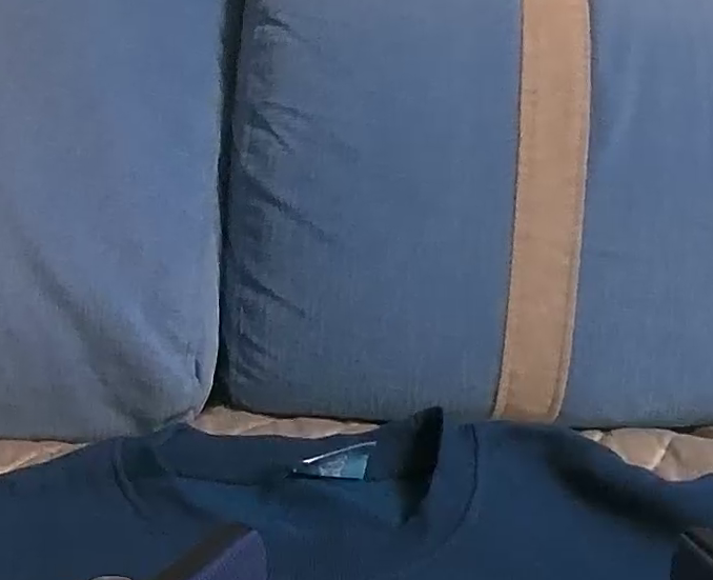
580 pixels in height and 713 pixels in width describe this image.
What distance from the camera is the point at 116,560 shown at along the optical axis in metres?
0.316

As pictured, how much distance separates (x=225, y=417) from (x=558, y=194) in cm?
24.0

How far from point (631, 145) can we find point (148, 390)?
0.320 m

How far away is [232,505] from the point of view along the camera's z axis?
0.369 m

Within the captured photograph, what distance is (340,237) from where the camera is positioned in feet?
1.455

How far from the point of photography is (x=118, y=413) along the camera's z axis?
0.434 m

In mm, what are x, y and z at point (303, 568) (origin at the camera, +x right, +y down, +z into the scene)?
(-26, 124, 337)

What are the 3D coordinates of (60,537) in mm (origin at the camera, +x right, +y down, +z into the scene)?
(-139, 109, 328)

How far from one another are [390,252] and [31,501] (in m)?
0.238

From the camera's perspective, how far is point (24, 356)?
41.4 cm

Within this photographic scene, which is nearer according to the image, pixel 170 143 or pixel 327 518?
pixel 327 518

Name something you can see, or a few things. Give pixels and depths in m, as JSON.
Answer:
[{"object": "dark blue sweatshirt", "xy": [477, 565], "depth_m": 0.345}]

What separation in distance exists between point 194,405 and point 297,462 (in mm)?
81

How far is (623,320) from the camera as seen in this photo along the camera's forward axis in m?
0.460

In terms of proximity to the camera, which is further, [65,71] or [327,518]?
[65,71]

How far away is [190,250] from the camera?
0.442 meters

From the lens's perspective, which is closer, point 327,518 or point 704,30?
point 327,518

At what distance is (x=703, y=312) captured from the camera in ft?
1.526
